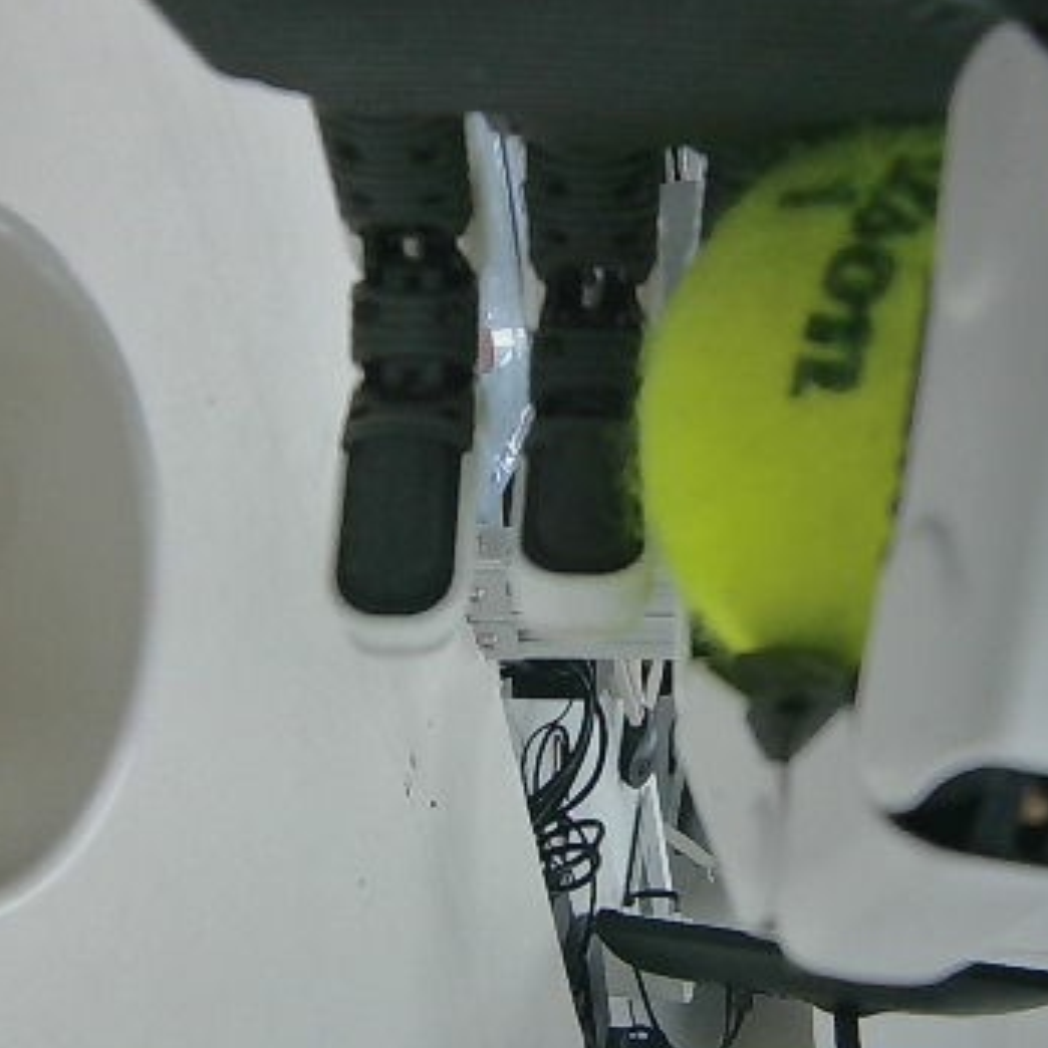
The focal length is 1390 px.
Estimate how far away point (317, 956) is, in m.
0.508
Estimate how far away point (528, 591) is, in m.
0.199
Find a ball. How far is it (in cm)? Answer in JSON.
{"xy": [793, 423], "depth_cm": 10.7}
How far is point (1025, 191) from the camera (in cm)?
7.9
